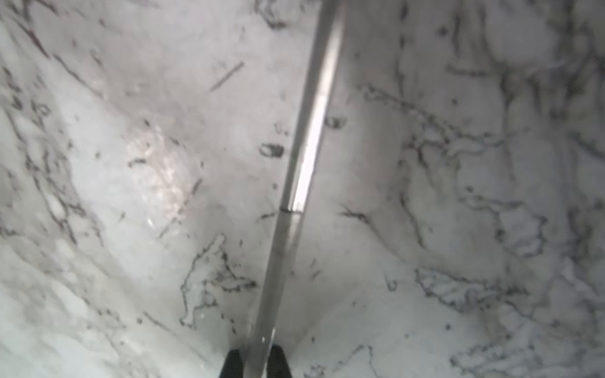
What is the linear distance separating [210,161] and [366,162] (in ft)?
0.131

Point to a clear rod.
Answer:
(302,171)

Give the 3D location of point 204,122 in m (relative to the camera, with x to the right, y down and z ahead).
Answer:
(-0.025, -0.016, 0.073)

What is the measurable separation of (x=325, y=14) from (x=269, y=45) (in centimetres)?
1.4

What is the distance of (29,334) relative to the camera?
0.083 meters

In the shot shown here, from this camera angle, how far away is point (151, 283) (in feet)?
0.273

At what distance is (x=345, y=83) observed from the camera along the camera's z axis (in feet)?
0.247

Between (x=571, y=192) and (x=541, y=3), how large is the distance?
44mm

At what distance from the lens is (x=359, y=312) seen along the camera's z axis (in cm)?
9.4

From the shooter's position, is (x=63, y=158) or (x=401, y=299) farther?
(x=401, y=299)

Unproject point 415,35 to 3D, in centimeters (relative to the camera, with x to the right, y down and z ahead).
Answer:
(2.4, -3.3, 7.5)

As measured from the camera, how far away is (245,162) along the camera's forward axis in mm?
77

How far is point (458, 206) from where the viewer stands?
0.288 feet

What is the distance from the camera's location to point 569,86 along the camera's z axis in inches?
3.25

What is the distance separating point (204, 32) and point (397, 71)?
1.81 inches

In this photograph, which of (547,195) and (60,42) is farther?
(547,195)

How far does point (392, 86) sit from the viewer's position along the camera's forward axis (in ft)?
0.253
